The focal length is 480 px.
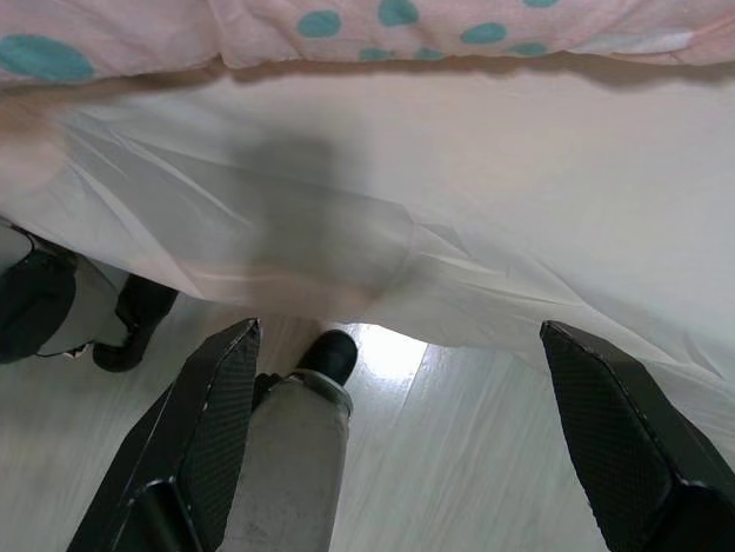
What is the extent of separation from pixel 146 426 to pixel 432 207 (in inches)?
7.12

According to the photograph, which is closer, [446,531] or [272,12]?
[272,12]

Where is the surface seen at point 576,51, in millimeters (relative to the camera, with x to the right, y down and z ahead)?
(83, -89, 188)

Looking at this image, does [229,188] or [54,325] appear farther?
[54,325]

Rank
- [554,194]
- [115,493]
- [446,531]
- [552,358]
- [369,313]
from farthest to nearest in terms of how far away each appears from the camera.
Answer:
[446,531] > [369,313] > [554,194] > [552,358] > [115,493]

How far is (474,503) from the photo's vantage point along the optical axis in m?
0.704

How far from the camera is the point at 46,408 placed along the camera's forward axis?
0.689 m

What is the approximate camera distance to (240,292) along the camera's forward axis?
35.2 cm

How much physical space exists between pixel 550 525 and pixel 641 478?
2.487 feet

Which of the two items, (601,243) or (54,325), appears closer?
(601,243)

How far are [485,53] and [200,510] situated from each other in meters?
0.182

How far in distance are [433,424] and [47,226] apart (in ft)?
1.789

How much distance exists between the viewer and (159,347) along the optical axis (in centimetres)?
69.0

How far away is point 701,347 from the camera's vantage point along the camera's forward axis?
0.845 ft

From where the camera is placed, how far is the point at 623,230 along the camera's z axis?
23.6cm

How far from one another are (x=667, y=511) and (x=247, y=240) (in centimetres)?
25.9

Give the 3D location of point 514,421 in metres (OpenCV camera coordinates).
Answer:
(0.216, 0.214, 0.705)

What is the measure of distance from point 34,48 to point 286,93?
9.5 cm

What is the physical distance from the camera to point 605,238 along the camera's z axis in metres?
0.236

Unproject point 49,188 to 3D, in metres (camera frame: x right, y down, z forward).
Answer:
(-0.227, -0.062, 0.337)

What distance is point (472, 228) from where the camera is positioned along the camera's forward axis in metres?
0.234

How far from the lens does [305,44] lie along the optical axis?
174mm

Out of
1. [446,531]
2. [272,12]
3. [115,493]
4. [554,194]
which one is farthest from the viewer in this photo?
[446,531]
